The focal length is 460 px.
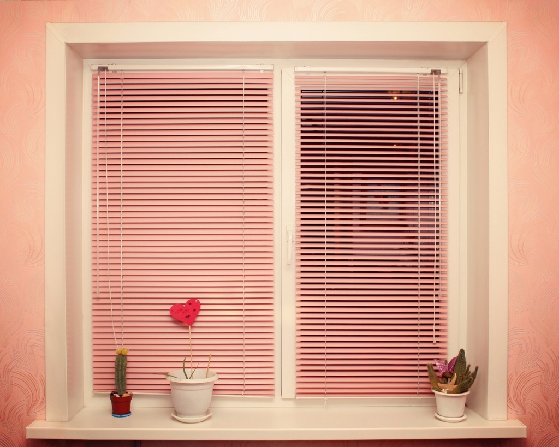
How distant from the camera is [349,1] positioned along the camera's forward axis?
1.85 meters

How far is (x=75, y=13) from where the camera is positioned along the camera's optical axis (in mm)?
1846

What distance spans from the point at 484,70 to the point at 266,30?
2.94 ft

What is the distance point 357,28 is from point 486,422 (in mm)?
1633

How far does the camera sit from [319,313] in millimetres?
1984

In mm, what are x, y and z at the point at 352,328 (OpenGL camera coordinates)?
(311, -449, -1968)

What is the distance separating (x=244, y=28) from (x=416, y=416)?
1.71m

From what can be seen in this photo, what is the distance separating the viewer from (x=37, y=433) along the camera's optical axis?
176 centimetres

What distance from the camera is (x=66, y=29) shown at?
1838mm

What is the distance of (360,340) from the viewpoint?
196 centimetres

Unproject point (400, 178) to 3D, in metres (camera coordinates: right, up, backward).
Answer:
(0.53, 0.20, -2.02)

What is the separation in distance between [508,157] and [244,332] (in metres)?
1.29

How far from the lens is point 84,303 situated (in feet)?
6.53

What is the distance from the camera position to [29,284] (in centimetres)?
183

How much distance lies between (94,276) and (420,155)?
1.51m

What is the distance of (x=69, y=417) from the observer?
5.98ft

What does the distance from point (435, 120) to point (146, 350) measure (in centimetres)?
161

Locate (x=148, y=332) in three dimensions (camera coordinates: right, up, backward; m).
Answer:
(-0.56, -0.47, -1.98)
